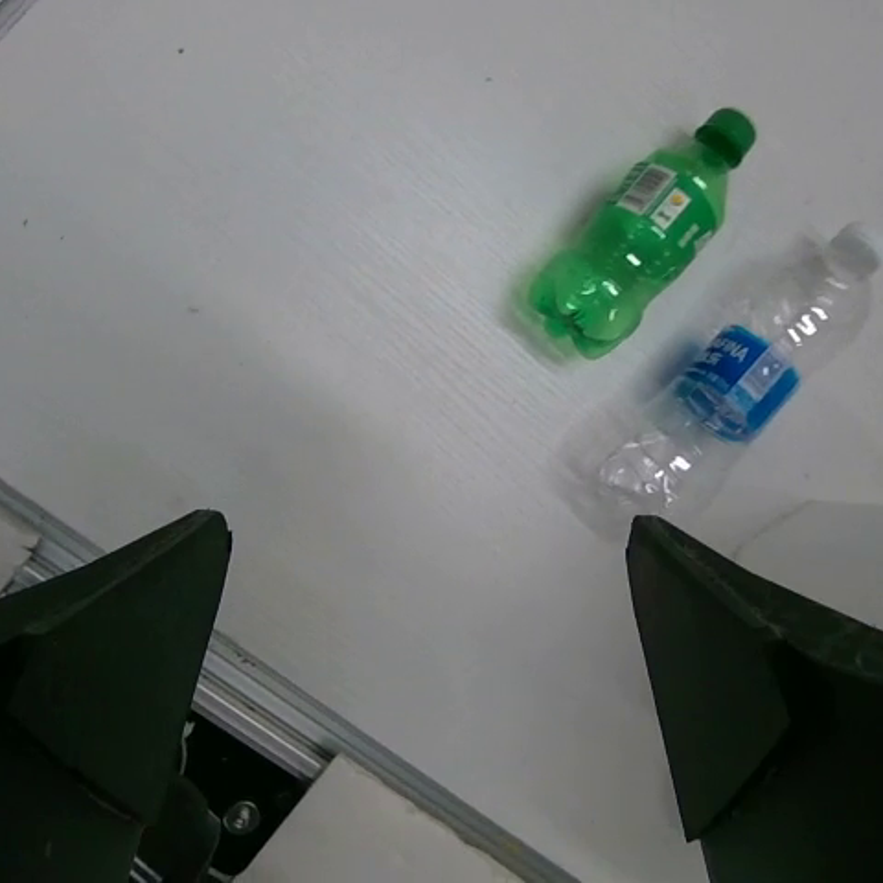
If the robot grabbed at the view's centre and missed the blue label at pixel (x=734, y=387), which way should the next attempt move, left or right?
right

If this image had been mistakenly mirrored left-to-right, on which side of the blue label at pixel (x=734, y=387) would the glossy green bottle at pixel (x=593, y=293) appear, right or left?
right

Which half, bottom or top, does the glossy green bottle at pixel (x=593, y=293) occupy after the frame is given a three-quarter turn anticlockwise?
bottom

